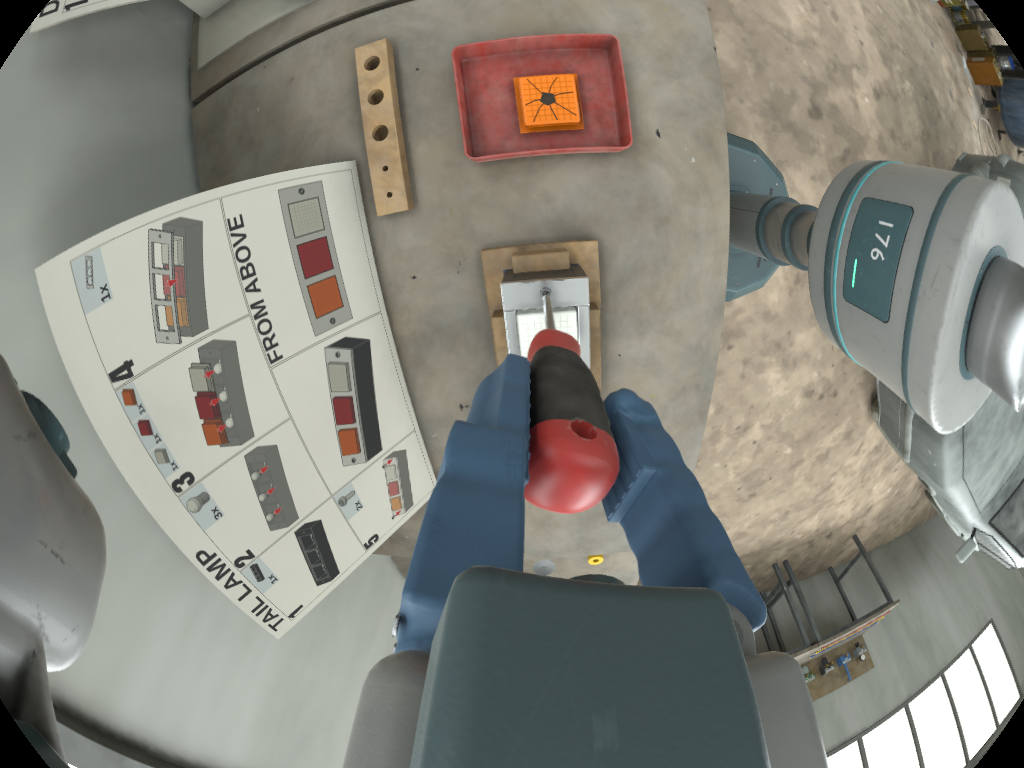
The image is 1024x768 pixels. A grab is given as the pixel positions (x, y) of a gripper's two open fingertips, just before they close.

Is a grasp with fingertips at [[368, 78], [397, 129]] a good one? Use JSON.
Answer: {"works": false, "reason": "too_narrow"}

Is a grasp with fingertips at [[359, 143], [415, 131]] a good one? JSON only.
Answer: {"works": true}

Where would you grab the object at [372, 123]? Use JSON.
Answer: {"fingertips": [[359, 132], [411, 117]]}

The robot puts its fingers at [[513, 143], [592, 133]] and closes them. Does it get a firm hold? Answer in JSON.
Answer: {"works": false, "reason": "slips"}

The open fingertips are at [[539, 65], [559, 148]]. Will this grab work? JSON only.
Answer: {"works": true}

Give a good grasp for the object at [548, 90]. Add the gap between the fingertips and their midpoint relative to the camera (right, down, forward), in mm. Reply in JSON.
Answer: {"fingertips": [[503, 107], [593, 100]], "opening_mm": 81, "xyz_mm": [32, -248, 252]}

